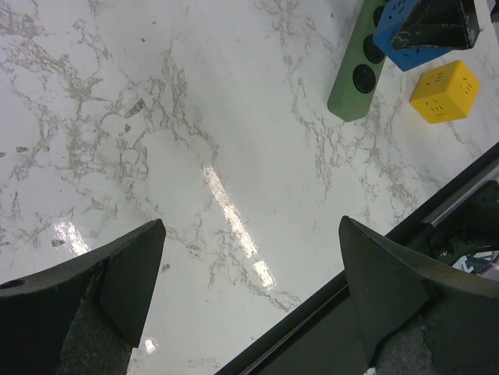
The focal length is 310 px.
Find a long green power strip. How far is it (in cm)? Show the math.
Pixel: (348, 103)
Endpoints: (345, 53), (382, 66)
Apparent size = sqrt((382 - 345)^2 + (66 - 53)^2) = 39 px
Actual size: about 5.1 cm
Distance = focal length * actual size / apparent size = 310 * 5.1 / 39 = 40.5 cm
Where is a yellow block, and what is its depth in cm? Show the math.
Pixel: (444, 95)
Endpoints: (426, 71), (467, 116)
Apparent size = sqrt((467 - 426)^2 + (116 - 71)^2) = 61 px
Actual size: about 8.9 cm
Distance = focal length * actual size / apparent size = 310 * 8.9 / 61 = 45.2 cm
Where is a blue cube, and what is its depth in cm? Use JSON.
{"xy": [406, 58], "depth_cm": 32.0}
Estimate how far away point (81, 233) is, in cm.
29.3
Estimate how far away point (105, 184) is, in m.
0.30
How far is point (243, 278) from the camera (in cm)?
36.1
